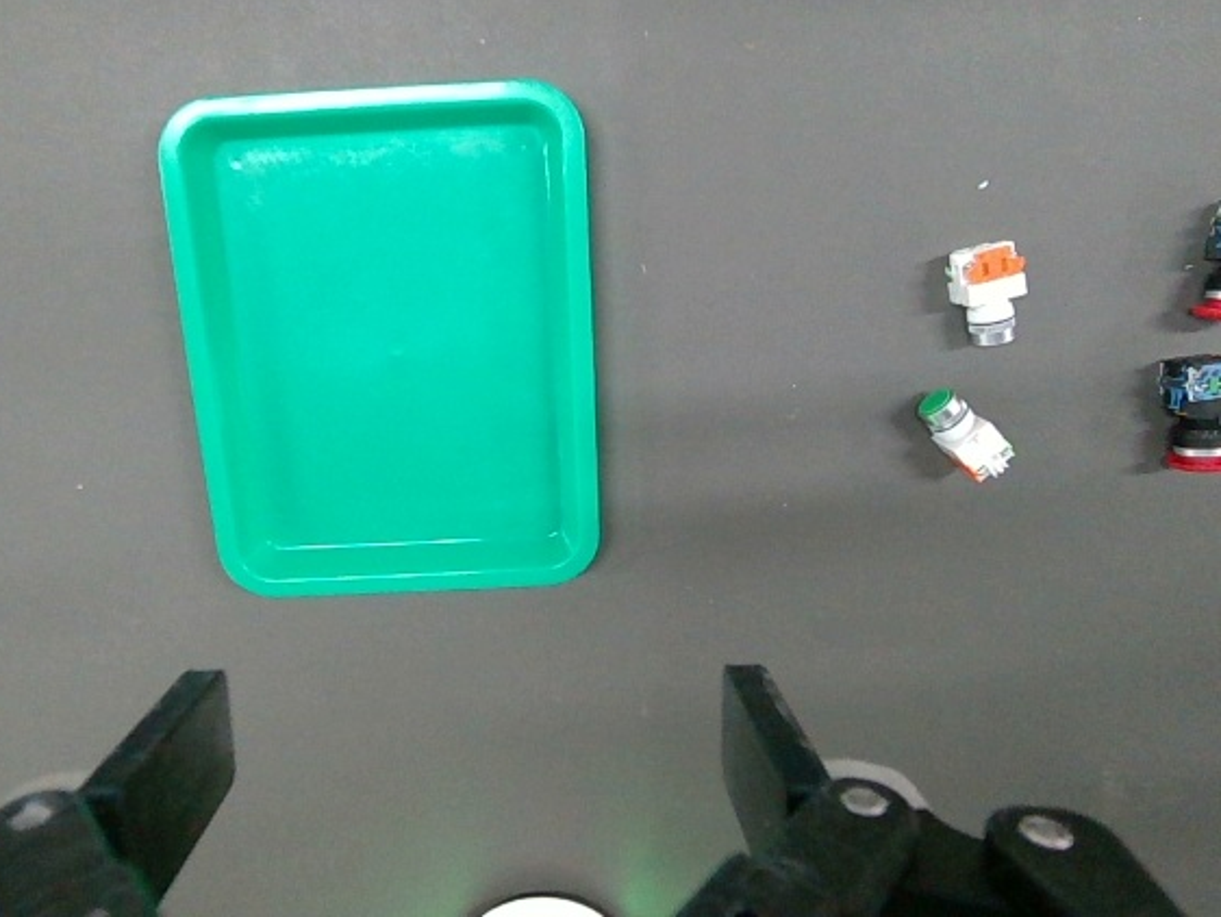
estimated width of the green tray (inches):
10
